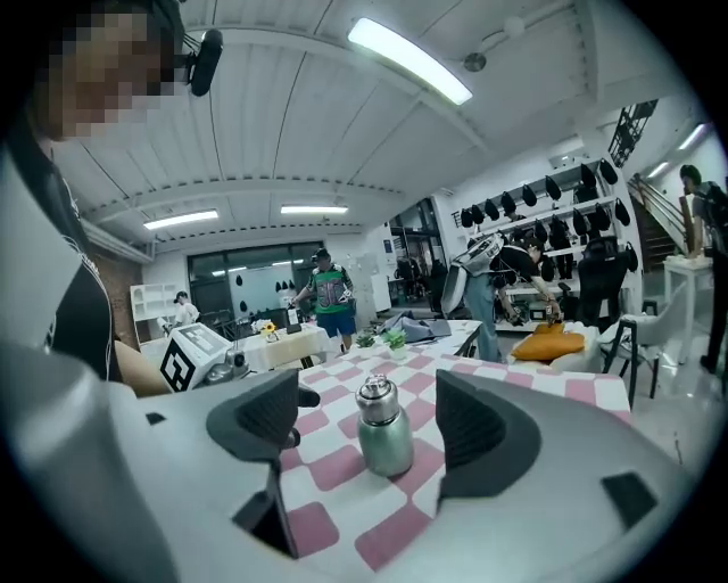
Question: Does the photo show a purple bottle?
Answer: No.

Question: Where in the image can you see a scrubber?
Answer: Not in view.

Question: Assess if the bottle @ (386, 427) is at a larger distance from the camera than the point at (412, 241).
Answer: No.

